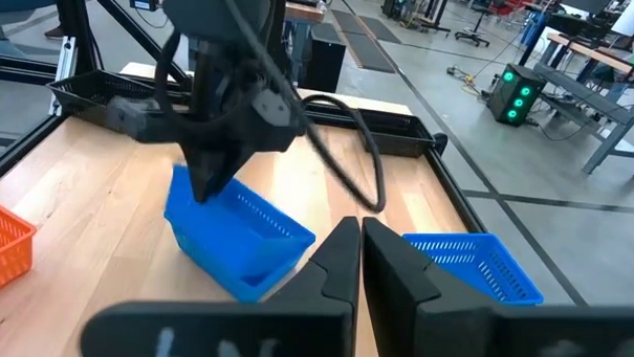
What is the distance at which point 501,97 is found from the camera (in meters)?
3.464

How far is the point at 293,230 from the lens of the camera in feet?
1.379

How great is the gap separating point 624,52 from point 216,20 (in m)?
3.941

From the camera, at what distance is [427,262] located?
7.4 centimetres

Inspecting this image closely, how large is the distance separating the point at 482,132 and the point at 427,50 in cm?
252.5

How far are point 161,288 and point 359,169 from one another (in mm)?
410

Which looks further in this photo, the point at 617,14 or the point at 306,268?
the point at 617,14

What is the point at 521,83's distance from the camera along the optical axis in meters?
3.233

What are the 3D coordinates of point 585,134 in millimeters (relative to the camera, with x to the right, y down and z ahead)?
(2941, -482, 3608)

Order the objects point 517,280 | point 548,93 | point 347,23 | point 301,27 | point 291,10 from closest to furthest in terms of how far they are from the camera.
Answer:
1. point 517,280
2. point 291,10
3. point 301,27
4. point 548,93
5. point 347,23

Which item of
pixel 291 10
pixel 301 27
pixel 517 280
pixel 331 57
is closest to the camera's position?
pixel 517 280

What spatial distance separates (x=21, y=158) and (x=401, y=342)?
2.143 ft

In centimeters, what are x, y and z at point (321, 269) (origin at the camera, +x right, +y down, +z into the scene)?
(0.1, 1.9, 7.0)

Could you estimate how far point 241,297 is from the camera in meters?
0.379

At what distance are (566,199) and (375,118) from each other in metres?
2.425

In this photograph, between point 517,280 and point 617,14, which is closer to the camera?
point 517,280

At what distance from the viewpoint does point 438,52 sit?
5.171 metres

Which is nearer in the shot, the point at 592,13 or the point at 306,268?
the point at 306,268

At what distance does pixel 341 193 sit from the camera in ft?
1.947

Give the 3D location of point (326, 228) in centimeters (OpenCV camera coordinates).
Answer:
(1.5, 7.7, 51.6)

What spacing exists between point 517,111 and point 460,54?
7.166ft

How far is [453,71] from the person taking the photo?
451.0 cm

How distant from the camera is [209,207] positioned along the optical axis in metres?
0.359
